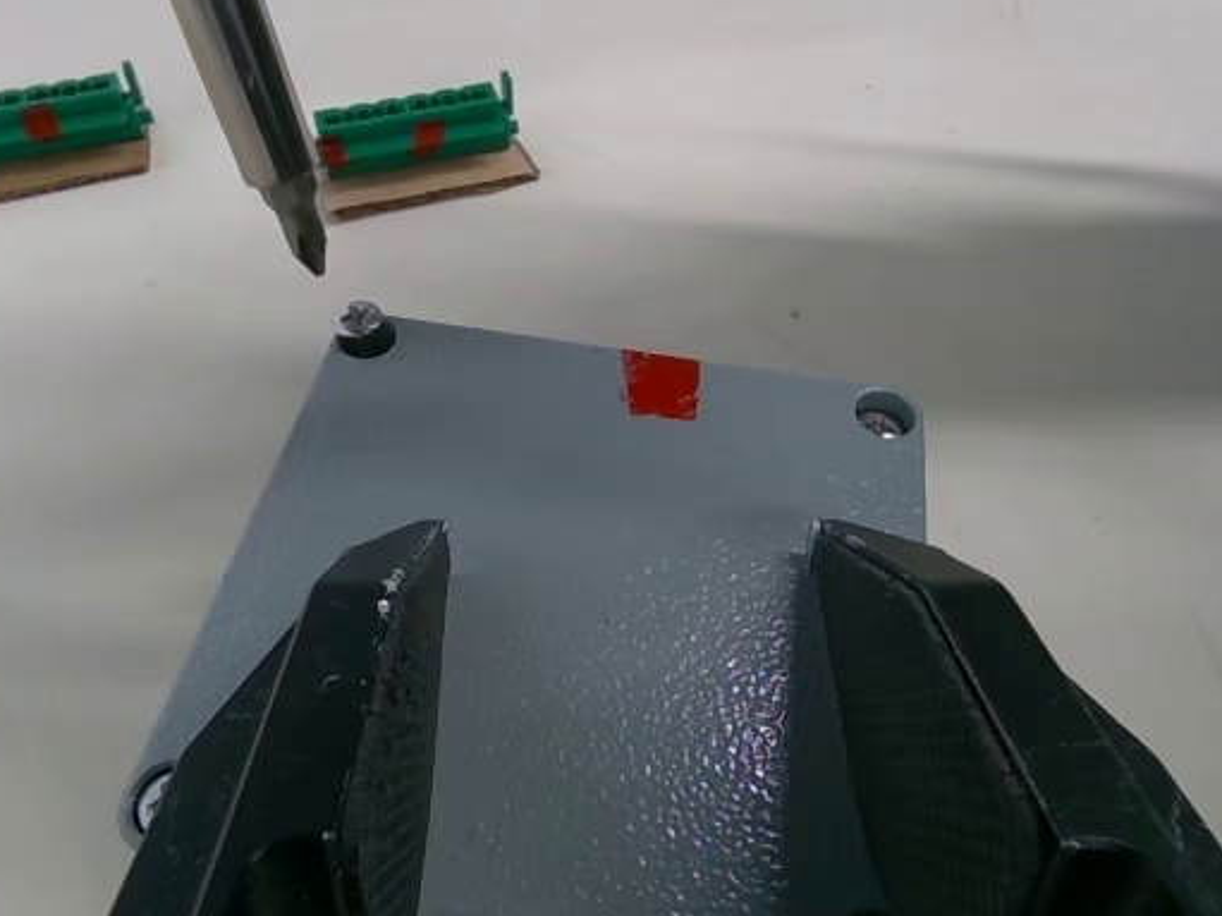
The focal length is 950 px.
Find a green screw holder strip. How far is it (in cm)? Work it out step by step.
Pixel: (70, 113)
Edge pixels: (33, 86), (47, 154)
Size in the image = sqrt((47 - 33)**2 + (154 - 86)**2) = 69 px
Physical size ~ 1.6 cm
Depth = focal length * physical size / size in the image = 950 * 1.6 / 69 = 22.0 cm
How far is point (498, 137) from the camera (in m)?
0.230
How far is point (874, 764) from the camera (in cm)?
7.9
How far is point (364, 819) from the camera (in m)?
0.062
